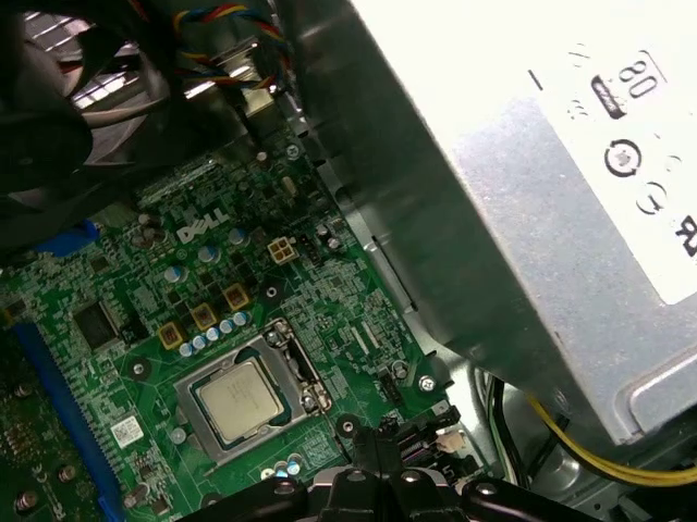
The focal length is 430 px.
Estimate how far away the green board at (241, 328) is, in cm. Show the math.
Real size ≈ 15.9 cm
Endpoints: (87, 420), (365, 254)
Apparent size = sqrt((365 - 87)^2 + (420 - 254)^2) = 324 px
Depth = focal length * real size / apparent size = 430 * 15.9 / 324 = 21.1 cm
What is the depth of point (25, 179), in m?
0.126
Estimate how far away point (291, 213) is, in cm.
21.6
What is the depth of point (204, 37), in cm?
16.4
